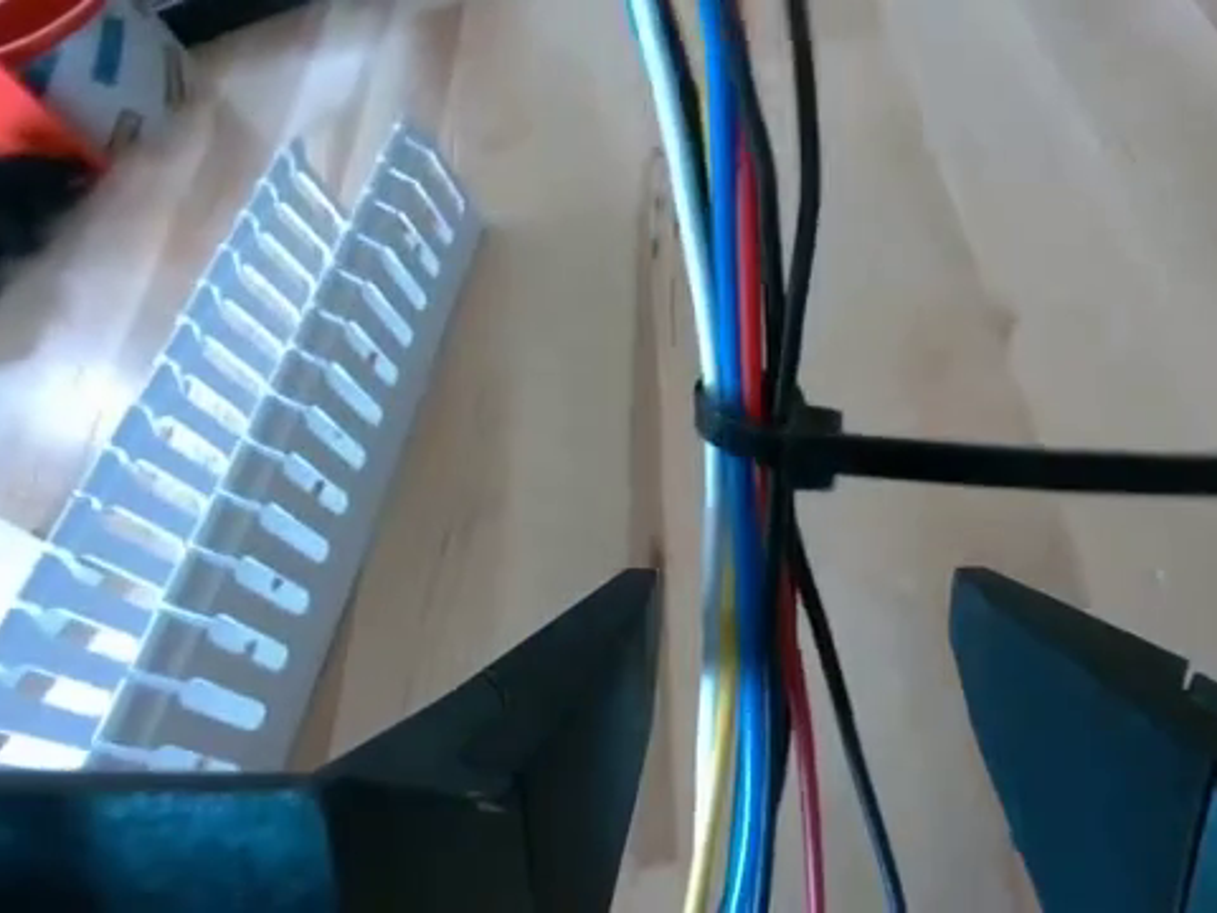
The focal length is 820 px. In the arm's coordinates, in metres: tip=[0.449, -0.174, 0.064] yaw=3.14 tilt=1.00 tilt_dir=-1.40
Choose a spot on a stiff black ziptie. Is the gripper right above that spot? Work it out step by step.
Stiff black ziptie: at (807, 452)
Going straight down, the gripper lands at: (802, 607)
Offset right in the image ≈ 0.006 m
Offset up in the image ≈ 0.004 m
Image right, in the arm's axes = (cos(yaw), sin(yaw)) = (cos(3.14), sin(3.14)) = (-1.000, 0.002)
Image up, in the arm's axes = (-sin(yaw), cos(yaw)) = (-0.002, -1.000)
Move = offset right × image right + offset up × image up = 0.006 × (-1.000, 0.002) + 0.004 × (-0.002, -1.000) = (-0.006, -0.004) m
Target = tip + move = (0.449, -0.174) + (-0.006, -0.004) = (0.443, -0.178) m
Length of the move = √((-0.006)² + (-0.004)²) = 0.007 m
Lined up (within 0.02 m)? 0.007 < 0.02, so yes
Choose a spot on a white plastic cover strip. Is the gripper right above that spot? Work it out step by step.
White plastic cover strip: at (148, 670)
Going straight down, the gripper lands at: (802, 607)
Offset right in the image ≈ -0.139 m
Offset up in the image ≈ 0.015 m, ignoring height (the point only appears below the landing spot because of the viewpoint)
Image right, in the arm's axes = (cos(yaw), sin(yaw)) = (cos(3.14), sin(3.14)) = (-1.000, 0.002)
Image up, in the arm's axes = (-sin(yaw), cos(yaw)) = (-0.002, -1.000)
Move = offset right × image right + offset up × image up = -0.139 × (-1.000, 0.002) + 0.015 × (-0.002, -1.000) = (0.139, -0.015) m
Target = tip + move = (0.449, -0.174) + (0.139, -0.015) = (0.588, -0.189) m
Length of the move = √(0.139² + (-0.015)²) = 0.140 m
Lined up (within 0.02 m)? 0.140 ≥ 0.02, so no
